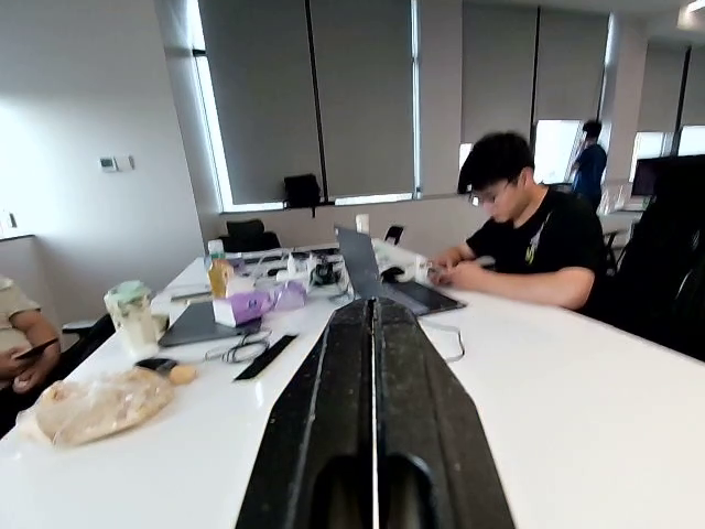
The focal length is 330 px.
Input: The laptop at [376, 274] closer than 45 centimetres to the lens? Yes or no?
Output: no
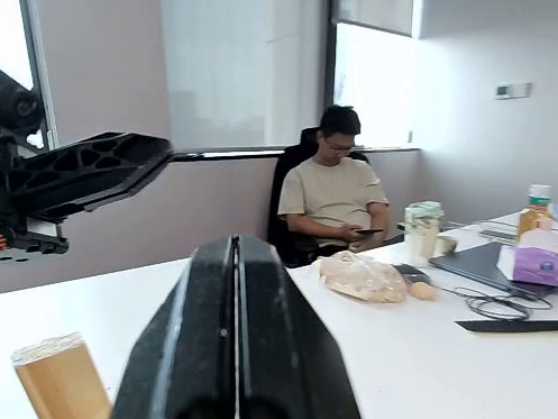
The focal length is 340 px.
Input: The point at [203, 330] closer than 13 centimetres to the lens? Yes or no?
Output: yes
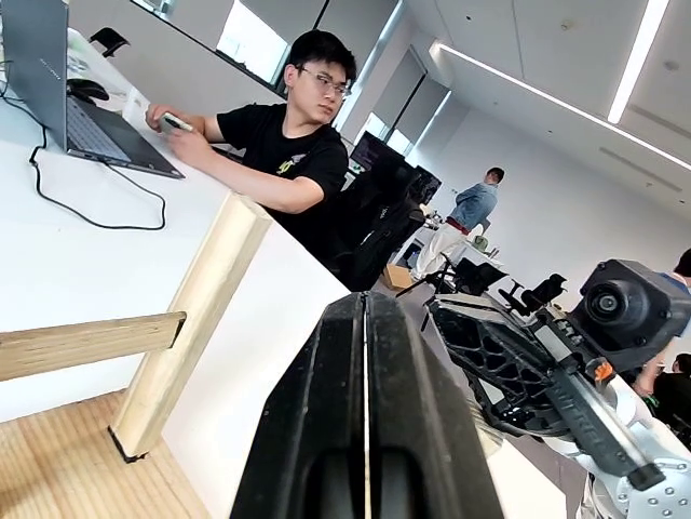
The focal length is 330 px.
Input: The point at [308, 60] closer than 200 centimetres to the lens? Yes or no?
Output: yes
